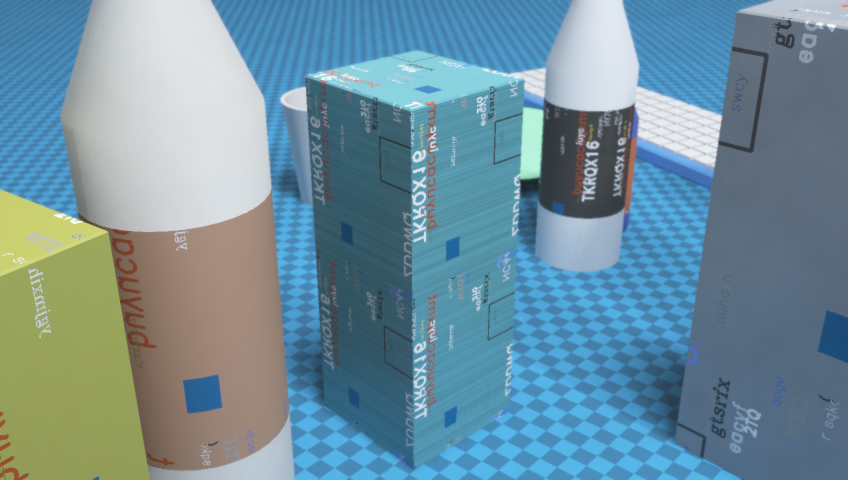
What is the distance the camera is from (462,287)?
42.0 centimetres

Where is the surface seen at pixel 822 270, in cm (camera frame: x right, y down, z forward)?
(16.3, 1.2, 37.1)

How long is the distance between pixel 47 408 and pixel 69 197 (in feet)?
1.660

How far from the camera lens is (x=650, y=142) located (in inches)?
32.31

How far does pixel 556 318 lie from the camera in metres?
0.569

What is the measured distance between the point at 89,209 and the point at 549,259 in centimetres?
36.6

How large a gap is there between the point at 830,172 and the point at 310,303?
0.335m

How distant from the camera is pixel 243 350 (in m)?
0.367

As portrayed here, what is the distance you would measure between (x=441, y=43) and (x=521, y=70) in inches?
6.67

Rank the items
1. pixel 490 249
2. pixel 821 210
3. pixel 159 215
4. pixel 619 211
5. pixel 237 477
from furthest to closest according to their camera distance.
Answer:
pixel 619 211
pixel 490 249
pixel 237 477
pixel 821 210
pixel 159 215

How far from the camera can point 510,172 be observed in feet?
1.368

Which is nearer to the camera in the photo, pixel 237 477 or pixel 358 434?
pixel 237 477

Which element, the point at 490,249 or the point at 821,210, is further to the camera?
the point at 490,249

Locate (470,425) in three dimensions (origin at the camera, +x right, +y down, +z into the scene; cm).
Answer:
(2.4, 9.4, 46.0)

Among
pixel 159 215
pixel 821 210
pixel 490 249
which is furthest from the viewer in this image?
pixel 490 249

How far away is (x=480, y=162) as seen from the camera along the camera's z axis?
0.400m

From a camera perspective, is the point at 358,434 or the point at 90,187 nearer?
the point at 90,187

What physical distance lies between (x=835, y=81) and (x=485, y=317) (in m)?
0.186

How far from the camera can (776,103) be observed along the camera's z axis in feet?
1.193

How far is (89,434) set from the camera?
0.977ft

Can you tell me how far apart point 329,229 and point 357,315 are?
0.043 m

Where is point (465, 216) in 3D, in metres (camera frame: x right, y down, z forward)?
(0.019, -0.010, 0.405)

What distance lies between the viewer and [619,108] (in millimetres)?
580
